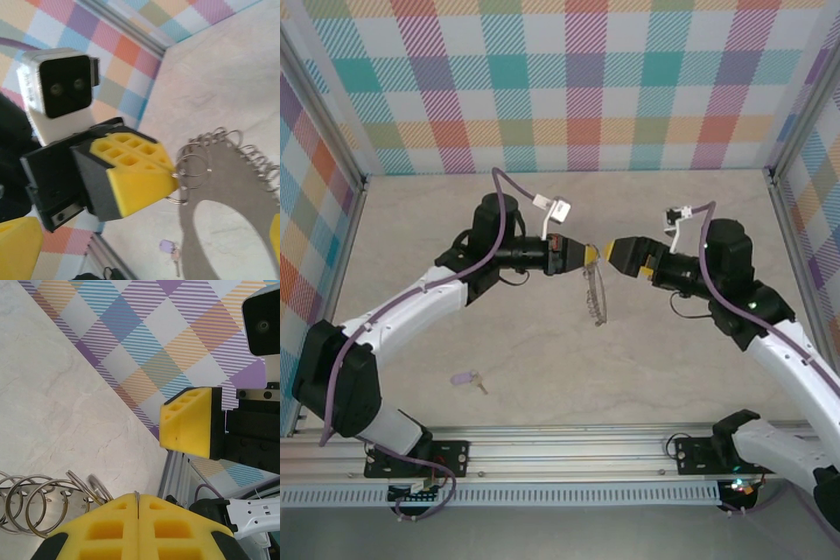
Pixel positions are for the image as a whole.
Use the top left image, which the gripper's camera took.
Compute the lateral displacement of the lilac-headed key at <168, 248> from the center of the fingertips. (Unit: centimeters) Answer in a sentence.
The lateral shift required before the jaws line up with the lilac-headed key at <168, 248> is 3.4cm right.
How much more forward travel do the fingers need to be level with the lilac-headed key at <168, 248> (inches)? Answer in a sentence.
Projected onto the approach axis, the distance from the fingertips to the lilac-headed key at <168, 248> comes to 10.6in.
